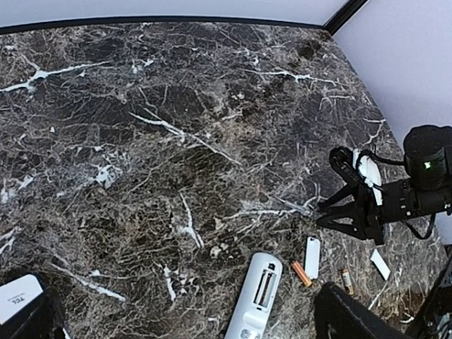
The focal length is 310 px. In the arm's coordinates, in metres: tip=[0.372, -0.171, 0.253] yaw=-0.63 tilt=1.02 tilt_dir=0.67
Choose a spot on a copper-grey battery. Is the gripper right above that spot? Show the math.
Copper-grey battery: pixel (347, 278)
Spot straight below the gripper: (95, 306)
Gap right in the image ~ 0.366 m
Gap up in the image ~ 0.026 m
Image right, in the arm's axes = (cos(yaw), sin(yaw)) = (cos(-0.63), sin(-0.63)) = (0.808, -0.589)
Image up, in the arm's axes = (-sin(yaw), cos(yaw)) = (0.589, 0.808)
Move = gap right * image right + gap up * image up = 0.366 * (0.808, -0.589) + 0.026 * (0.589, 0.808) = (0.311, -0.195) m
Goal = tip + move = (0.372, -0.171) + (0.311, -0.195) = (0.683, -0.366) m
Length of the move = sqrt(0.311**2 + (-0.195)**2) = 0.367 m
Lined up (within 0.02 m)? 0.367 >= 0.02, so no
